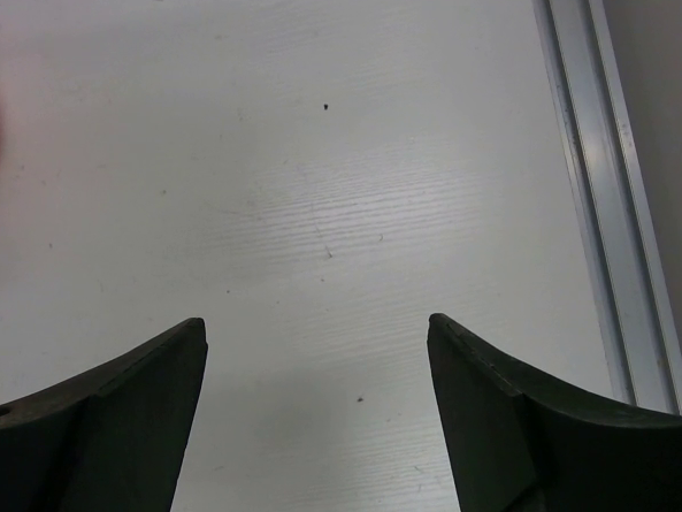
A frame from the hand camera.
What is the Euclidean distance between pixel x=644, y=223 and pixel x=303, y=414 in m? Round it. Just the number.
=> 0.28
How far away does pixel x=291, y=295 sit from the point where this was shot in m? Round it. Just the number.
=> 0.31
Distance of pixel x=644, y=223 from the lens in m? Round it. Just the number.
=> 0.33
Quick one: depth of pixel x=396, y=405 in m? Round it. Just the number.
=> 0.31
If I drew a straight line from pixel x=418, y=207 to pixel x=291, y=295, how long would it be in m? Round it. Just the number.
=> 0.11
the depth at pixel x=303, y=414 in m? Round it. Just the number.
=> 0.31
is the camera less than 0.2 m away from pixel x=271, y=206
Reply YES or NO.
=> NO
